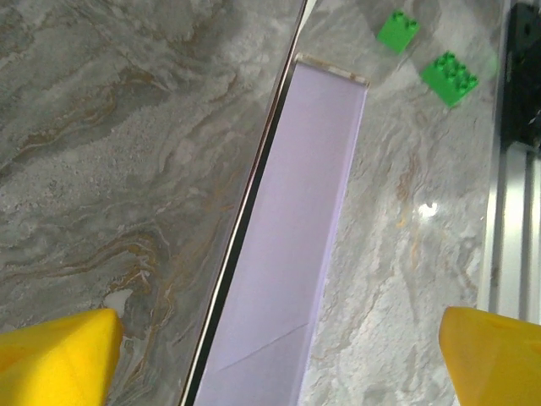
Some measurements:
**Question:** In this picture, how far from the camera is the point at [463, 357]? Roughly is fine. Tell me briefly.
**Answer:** About 0.08 m.

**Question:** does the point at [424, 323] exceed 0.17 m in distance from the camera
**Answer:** Yes

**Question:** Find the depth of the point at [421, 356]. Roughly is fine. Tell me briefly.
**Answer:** I'd say 0.27 m.

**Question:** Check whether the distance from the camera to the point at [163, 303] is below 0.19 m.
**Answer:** No

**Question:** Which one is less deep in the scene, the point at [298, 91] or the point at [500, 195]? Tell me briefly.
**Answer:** The point at [298, 91].

